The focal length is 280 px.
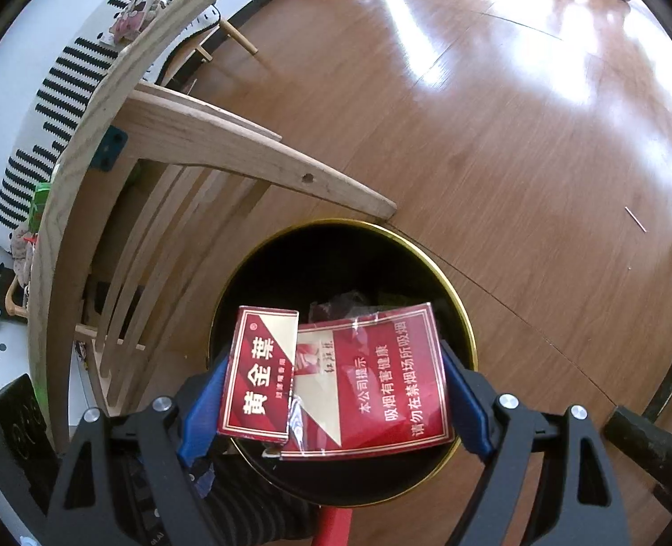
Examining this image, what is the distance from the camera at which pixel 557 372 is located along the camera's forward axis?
0.317 meters

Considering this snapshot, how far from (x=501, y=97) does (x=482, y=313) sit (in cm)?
48.4

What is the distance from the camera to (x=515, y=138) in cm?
41.5

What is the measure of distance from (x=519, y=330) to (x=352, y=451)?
0.409m

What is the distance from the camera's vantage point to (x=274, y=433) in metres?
0.082

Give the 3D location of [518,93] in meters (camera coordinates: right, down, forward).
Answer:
(0.417, -0.414, 0.422)

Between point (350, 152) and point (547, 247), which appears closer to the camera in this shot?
point (547, 247)

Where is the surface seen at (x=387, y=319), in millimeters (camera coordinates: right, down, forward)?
(21, 19, 109)

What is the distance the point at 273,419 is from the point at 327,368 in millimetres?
29

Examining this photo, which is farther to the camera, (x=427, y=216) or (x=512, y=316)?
(x=427, y=216)

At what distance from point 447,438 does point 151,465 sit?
90 mm

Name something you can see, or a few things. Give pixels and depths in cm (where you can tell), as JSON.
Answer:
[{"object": "wooden table leg", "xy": [254, 163]}, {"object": "red cigarette pack", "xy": [370, 382], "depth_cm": 9.5}]

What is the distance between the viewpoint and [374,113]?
0.553m

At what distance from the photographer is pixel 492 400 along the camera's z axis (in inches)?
2.85

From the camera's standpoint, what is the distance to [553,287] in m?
0.349

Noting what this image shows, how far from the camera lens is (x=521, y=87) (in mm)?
419

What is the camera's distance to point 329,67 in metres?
0.655

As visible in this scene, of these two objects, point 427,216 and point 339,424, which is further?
point 427,216
